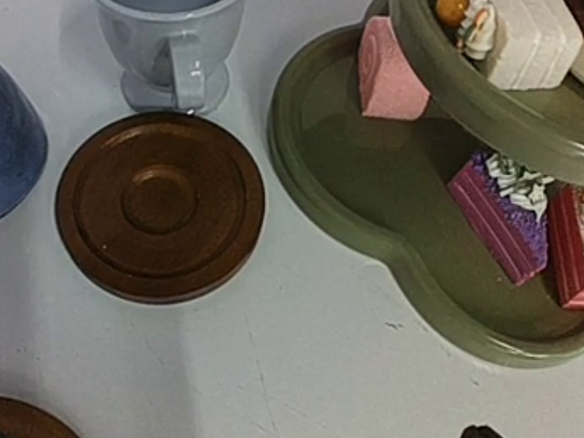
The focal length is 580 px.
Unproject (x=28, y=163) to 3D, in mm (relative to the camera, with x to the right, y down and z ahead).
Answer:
(-140, -28, 284)

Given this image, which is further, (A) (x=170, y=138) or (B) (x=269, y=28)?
(B) (x=269, y=28)

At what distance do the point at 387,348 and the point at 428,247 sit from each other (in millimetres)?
60

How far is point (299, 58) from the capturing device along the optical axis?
1.174ft

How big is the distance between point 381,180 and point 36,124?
7.75 inches

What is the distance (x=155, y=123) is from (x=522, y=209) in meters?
0.205

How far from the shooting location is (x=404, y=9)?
7.74 inches

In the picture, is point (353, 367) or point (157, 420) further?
point (353, 367)

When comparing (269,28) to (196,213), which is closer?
(196,213)

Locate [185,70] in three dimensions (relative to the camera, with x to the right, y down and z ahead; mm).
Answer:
(-47, -66, 250)

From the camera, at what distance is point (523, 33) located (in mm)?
174

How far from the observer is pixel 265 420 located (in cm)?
26.1

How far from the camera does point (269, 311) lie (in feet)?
0.936

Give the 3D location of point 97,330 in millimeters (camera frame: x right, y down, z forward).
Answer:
(-94, 56, 268)

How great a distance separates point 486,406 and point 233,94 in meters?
0.229

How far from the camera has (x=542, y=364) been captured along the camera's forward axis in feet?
0.938

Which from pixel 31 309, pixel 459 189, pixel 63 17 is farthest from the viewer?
pixel 63 17

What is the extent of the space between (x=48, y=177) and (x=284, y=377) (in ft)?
0.548

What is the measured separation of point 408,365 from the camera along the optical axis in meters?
0.282

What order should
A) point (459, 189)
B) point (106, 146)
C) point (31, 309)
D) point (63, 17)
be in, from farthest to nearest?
point (63, 17) > point (459, 189) > point (106, 146) > point (31, 309)

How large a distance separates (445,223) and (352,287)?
0.218ft

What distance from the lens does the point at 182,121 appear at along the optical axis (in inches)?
12.35

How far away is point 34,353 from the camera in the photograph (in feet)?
0.844
